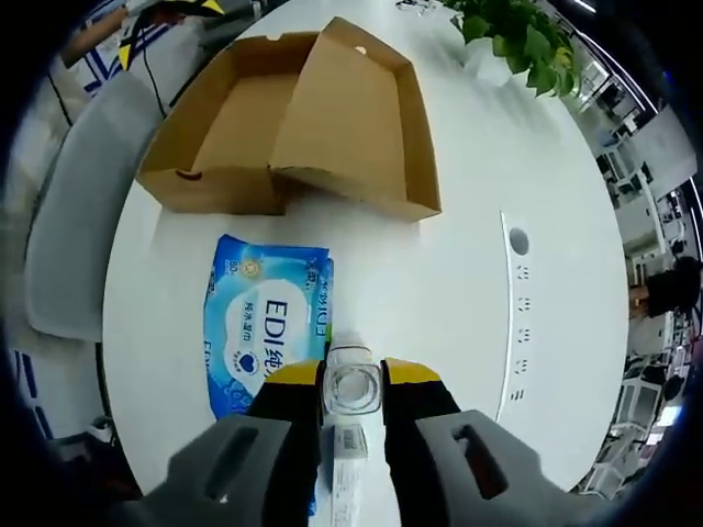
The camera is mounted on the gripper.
(1) I want to know how far the wipes pack seen at (264, 324) is from the camera. Answer in inches. Leave out the unit.
Solution: 6.9
(2) Camera distance of the small bottle seen at (352, 395)? Answer in inches. Leave out the unit.
Solution: 3.8
(3) Give me the depth of the spot at pixel (236, 300). Answer in inches. Leave out the unit.
Solution: 7.0
(4) Which is nearer to the camera, would you say: the spot at pixel (533, 300) or the spot at pixel (169, 192)?
Solution: spot at pixel (169, 192)
(5) Is the spot at pixel (360, 371) farther from the camera than the worktop seen at (471, 276), or is it the other way around?
Solution: worktop seen at (471, 276)
(6) Of the two, the spot at pixel (270, 161) and the spot at pixel (369, 206), which is closest to the camera?
Solution: spot at pixel (270, 161)
(7) What is the distance between the camera and the spot at pixel (413, 345)? Answer in inches. Leave out the unit.
Solution: 8.6
